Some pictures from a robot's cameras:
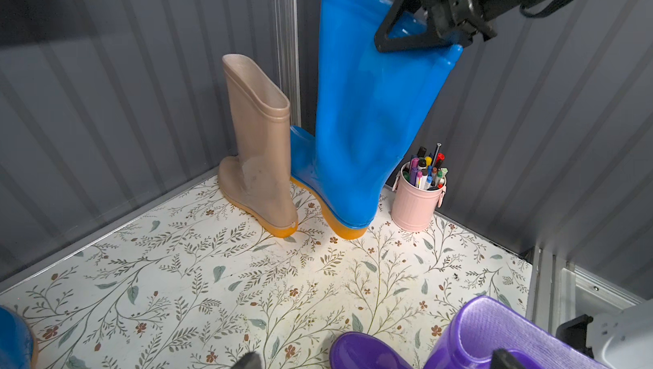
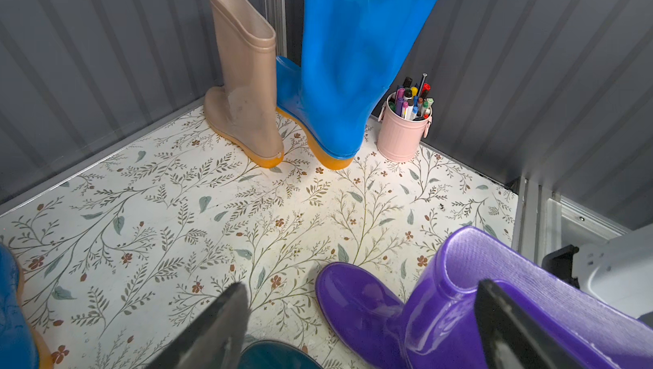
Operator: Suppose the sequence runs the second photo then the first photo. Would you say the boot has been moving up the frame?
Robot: no
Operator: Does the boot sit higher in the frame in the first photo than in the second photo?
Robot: no
